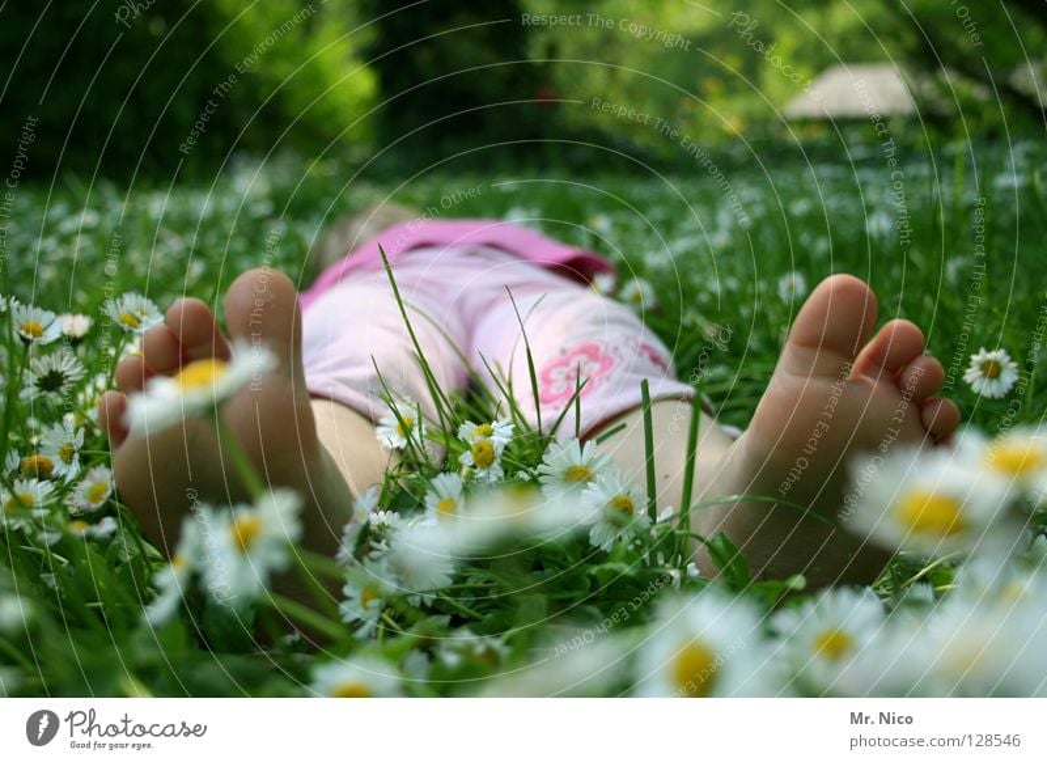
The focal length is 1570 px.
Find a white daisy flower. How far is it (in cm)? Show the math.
Location: (927, 503)
Edges: (842, 516), (1007, 502)
Apparent size = √((1007 - 842)² + (516 - 502)²) = 166 px
Physical size ≈ 2.3 cm
Distance from the camera = focal length × physical size / apparent size = 1570 × 2.3 / 166 = 21.8 cm
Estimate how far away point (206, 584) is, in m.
0.21
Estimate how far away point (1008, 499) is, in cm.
21.5
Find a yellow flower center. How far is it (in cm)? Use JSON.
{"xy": [932, 513], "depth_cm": 21.1}
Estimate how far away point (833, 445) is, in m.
0.23
